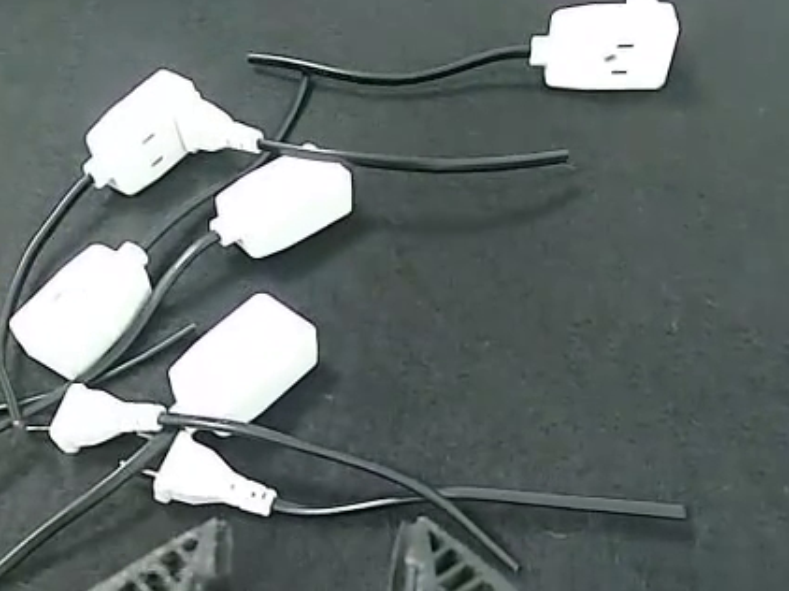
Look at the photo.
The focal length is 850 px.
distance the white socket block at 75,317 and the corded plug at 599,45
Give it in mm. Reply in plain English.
About 238 mm.
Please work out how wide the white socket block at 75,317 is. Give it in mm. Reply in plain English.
33 mm
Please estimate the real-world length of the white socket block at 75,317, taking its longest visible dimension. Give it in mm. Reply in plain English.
Best guess, 58 mm.
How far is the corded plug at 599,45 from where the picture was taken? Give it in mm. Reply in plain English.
It's 349 mm away.
